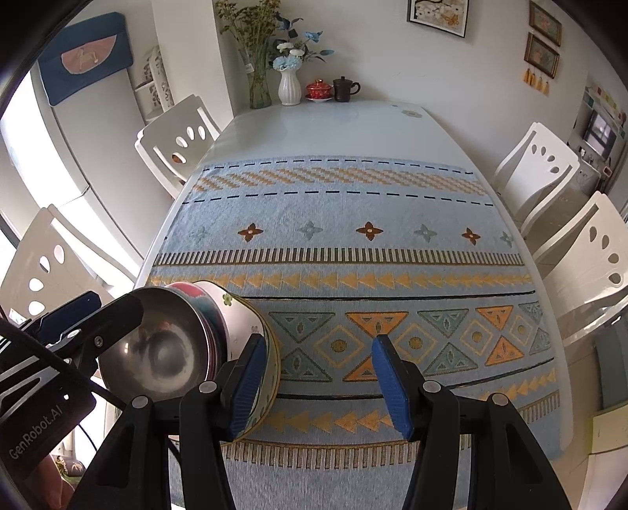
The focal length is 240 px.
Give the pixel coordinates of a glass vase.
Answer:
(258, 84)

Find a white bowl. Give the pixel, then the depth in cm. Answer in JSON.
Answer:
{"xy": [239, 321], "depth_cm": 26.5}

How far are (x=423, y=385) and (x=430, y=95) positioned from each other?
3.918 ft

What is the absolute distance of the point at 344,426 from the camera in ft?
0.773

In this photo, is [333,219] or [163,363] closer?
[163,363]

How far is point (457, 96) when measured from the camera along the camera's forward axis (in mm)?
731

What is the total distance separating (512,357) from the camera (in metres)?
0.258

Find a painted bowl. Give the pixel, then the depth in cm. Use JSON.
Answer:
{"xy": [209, 314], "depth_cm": 20.3}

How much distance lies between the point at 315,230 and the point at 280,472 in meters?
0.353

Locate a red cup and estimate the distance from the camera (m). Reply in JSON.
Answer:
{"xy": [319, 89], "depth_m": 0.733}

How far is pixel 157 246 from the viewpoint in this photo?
1.287ft

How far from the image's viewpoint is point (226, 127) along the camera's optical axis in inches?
27.30

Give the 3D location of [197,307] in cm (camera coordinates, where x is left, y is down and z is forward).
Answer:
(11.0, 2.7, 20.3)

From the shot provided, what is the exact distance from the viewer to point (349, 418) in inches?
9.49

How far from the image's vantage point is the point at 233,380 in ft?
0.263

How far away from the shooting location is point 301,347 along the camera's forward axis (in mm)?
290

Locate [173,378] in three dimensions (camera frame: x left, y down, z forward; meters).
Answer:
(0.134, 0.093, 0.182)

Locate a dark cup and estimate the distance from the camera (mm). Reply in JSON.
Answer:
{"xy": [344, 88], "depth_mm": 743}

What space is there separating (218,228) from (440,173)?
51.2cm

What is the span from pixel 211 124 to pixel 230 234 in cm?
59.7

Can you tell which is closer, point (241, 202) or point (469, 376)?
point (469, 376)

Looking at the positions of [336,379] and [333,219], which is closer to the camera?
[336,379]

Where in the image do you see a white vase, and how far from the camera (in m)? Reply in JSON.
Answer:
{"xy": [290, 88], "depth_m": 0.716}
